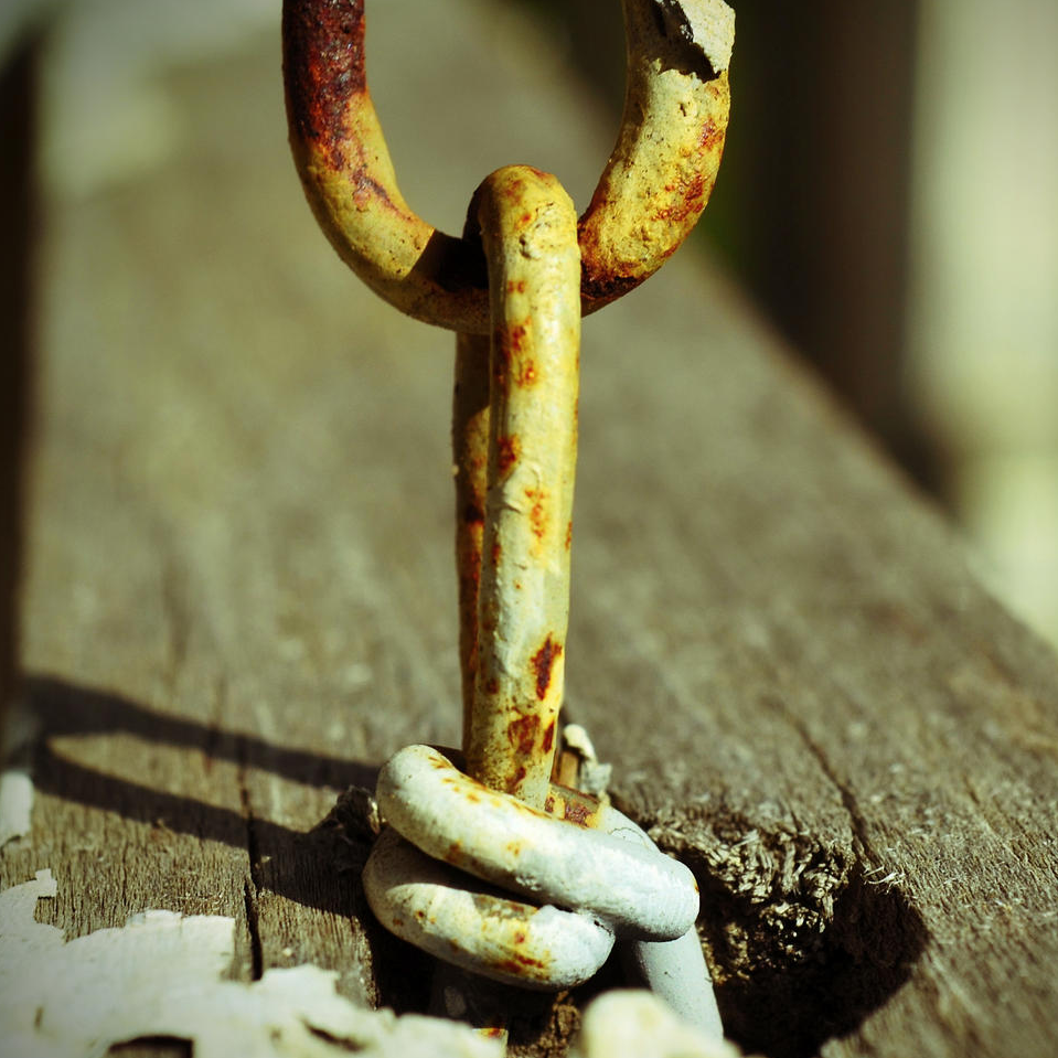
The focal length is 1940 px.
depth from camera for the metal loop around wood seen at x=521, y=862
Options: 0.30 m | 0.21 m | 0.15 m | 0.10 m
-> 0.10 m
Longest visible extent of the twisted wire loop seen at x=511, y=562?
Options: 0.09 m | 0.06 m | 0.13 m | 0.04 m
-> 0.04 m
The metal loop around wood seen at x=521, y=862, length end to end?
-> 0.02 m
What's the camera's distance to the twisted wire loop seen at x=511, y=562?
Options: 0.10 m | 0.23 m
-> 0.10 m
